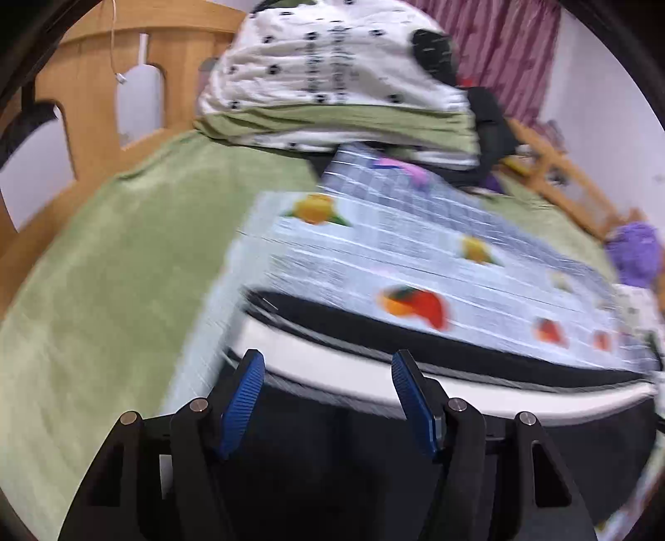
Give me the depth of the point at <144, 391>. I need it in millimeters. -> 148 mm
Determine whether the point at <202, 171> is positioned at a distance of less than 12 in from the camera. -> No
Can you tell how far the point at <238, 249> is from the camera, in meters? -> 0.259 m
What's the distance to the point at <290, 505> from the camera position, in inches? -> 4.7 in
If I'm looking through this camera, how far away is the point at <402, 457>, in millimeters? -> 152 mm
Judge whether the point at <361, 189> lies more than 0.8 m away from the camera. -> No
